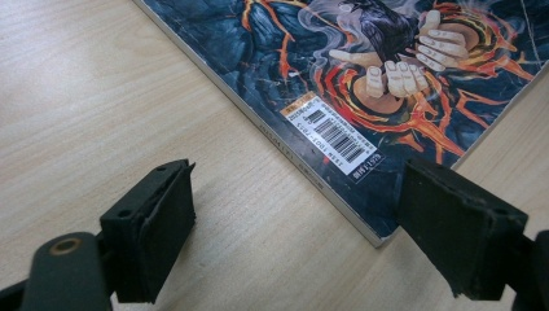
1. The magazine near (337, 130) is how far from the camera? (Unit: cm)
approx. 11.9 cm
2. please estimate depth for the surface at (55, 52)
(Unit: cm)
approx. 13.7 cm
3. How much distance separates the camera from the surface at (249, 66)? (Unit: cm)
approx. 13.3 cm
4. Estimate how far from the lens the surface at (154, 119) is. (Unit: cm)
approx. 12.3 cm
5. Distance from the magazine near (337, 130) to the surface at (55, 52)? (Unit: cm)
approx. 14.2 cm
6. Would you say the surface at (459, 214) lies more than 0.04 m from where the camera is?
yes
